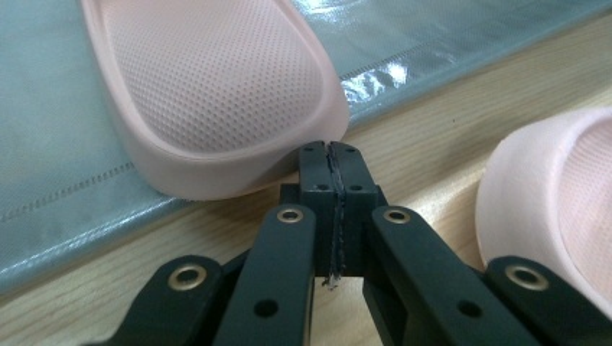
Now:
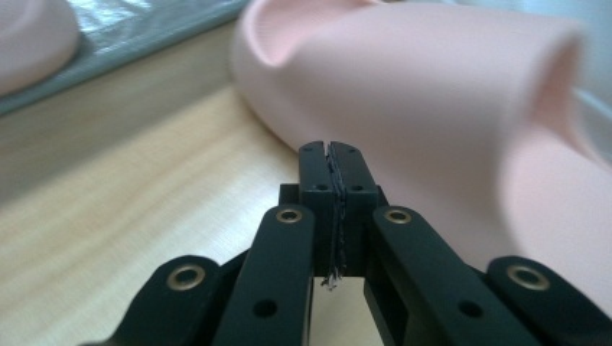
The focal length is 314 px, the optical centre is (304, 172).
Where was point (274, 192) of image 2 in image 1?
hidden
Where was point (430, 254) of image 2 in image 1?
on the gripper
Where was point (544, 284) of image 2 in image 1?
on the gripper
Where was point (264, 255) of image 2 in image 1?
on the gripper
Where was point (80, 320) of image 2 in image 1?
out of view
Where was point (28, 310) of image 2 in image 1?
out of view
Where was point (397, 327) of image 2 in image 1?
on the gripper
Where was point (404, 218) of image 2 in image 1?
on the gripper
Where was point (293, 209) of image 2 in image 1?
on the gripper
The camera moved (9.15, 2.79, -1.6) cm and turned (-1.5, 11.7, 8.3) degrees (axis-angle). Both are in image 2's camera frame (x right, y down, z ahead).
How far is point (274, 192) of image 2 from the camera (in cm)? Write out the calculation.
Match in image 1: hidden, so can't triangulate
Estimated depth ≈ 14.6 cm
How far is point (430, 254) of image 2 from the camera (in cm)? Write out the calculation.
Match in image 1: it moves with the camera, so can't triangulate
Estimated depth ≈ 6.3 cm
